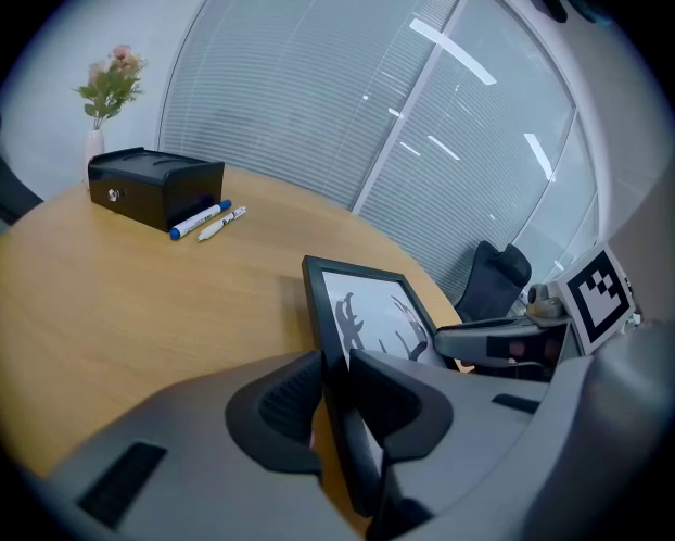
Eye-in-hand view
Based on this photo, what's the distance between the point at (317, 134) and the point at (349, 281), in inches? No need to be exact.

29 inches

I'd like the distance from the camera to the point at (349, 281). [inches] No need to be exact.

6 inches

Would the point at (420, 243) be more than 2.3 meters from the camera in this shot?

No

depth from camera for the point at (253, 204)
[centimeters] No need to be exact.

35 centimeters

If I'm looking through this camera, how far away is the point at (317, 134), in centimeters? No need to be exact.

59 centimeters

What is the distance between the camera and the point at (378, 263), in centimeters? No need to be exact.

37 centimeters

